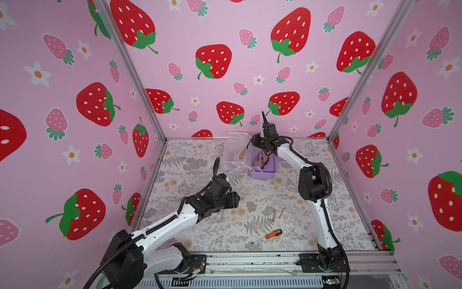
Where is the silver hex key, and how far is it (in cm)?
(284, 226), 85.7 cm
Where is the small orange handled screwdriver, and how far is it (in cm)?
(279, 231), 82.5 cm
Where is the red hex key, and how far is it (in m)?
(280, 215), 0.894 m
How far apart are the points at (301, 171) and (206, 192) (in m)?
0.353
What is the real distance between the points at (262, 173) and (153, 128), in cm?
77.4
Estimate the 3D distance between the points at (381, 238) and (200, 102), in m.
1.188
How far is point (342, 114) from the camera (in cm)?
110.7
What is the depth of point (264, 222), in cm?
87.4
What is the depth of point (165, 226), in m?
0.481
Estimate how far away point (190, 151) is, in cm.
117.0
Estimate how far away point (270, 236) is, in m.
0.822
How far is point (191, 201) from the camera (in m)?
0.577
